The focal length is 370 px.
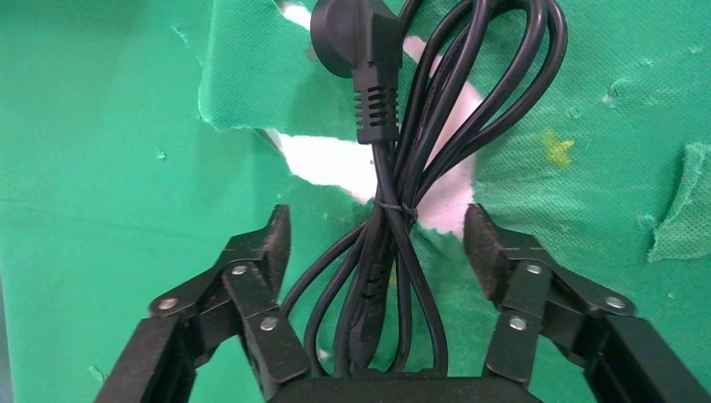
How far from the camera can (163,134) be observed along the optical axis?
0.229 meters

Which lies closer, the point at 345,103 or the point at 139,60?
the point at 345,103

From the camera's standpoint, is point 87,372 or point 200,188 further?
point 87,372

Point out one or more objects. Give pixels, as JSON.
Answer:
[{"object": "power cord", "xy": [420, 151]}]

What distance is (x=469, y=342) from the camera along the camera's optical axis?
176 millimetres

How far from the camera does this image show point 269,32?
169 mm

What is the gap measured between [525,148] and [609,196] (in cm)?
3.7

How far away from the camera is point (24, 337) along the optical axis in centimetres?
31.0

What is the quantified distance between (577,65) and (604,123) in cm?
2.5

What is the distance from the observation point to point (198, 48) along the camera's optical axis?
0.691 feet

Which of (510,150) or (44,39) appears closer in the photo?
(510,150)

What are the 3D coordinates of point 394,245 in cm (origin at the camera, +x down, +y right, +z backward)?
(1.7, 1.7, -16.0)

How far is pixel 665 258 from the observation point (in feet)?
0.453

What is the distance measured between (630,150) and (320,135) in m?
0.135

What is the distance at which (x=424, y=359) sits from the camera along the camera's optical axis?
0.615 feet

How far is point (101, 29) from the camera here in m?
0.230

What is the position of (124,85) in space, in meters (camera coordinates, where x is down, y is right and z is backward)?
(-0.077, -0.149, -0.232)

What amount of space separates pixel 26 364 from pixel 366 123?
0.379 meters
